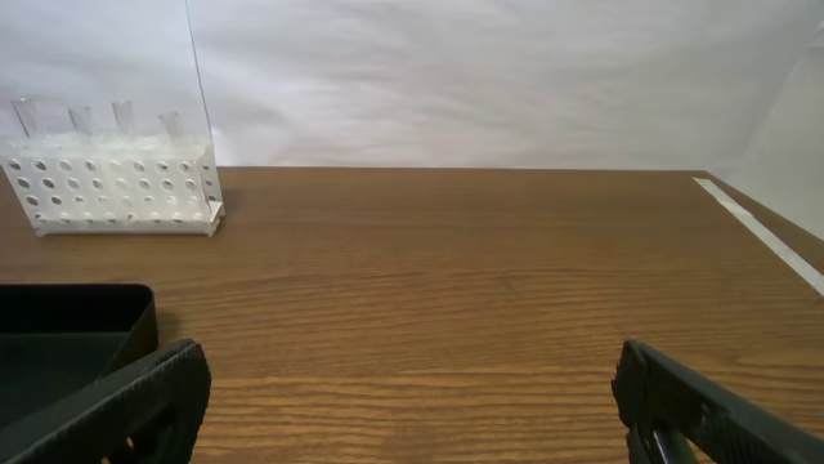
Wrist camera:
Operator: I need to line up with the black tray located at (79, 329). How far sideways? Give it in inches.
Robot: left 10.5
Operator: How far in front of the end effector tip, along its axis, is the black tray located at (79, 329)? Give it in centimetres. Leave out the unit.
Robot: 14.3
